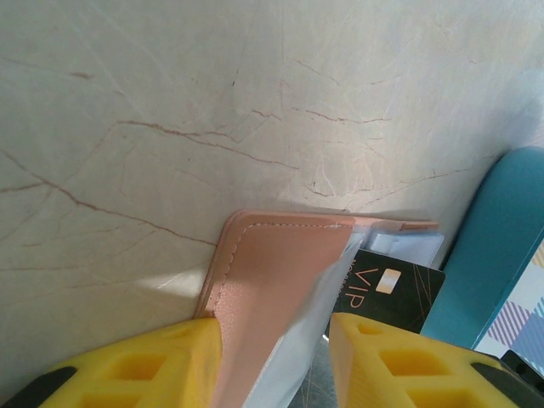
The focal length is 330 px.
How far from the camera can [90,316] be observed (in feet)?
0.220

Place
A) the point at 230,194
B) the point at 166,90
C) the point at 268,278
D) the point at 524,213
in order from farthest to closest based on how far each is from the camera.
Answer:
the point at 524,213
the point at 268,278
the point at 230,194
the point at 166,90

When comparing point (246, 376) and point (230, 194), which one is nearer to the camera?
point (230, 194)

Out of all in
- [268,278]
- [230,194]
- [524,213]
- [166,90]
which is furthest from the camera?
[524,213]

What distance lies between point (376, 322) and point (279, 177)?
0.144 feet

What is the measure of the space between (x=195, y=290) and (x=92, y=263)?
29 mm

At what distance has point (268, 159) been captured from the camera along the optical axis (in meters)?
0.083

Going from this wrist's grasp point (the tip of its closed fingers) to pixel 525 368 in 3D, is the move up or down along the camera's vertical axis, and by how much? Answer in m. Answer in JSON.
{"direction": "down", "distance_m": 0.051}

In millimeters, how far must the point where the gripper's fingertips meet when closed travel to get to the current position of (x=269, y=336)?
21

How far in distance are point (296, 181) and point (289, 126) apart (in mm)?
17

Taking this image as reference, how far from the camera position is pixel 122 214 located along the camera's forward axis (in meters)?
0.063

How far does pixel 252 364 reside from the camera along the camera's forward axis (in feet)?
0.370

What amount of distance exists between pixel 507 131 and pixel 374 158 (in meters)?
0.171

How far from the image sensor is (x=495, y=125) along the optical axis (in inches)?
7.96

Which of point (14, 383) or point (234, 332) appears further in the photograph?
point (234, 332)

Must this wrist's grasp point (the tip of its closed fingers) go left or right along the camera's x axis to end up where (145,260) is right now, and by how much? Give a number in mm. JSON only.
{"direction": "left", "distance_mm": 27}

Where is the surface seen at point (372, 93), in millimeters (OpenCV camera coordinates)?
(32, -34, 101)

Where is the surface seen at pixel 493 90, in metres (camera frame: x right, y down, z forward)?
(0.118, -0.060, 0.173)

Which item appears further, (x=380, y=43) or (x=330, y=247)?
(x=330, y=247)

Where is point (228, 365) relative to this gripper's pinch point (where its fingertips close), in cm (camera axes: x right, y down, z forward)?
(-1.3, 1.5, 1.1)

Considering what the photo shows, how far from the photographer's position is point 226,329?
0.096m

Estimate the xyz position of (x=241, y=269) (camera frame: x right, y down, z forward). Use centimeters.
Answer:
(-0.7, 1.7, 9.0)

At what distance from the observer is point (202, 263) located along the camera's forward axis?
82mm

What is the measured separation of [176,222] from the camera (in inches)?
2.83

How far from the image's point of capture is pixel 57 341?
0.064 metres

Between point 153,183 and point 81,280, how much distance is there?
0.023 m

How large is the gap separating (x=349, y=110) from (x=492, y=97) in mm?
129
